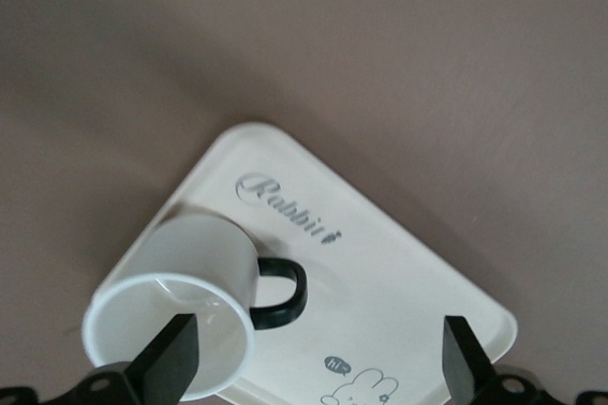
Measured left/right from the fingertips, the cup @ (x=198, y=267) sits 77 mm left.
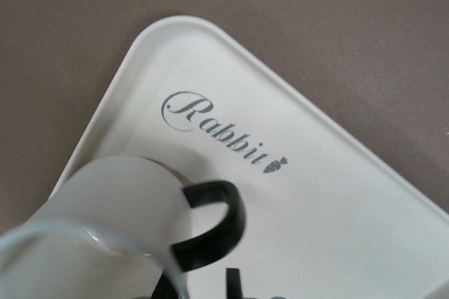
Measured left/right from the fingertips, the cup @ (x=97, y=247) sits 78 mm left.
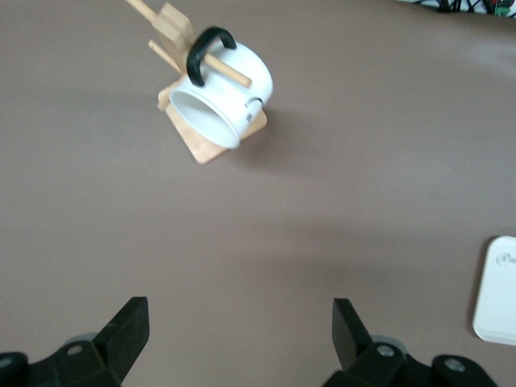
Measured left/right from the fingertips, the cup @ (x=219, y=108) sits 32 mm left.
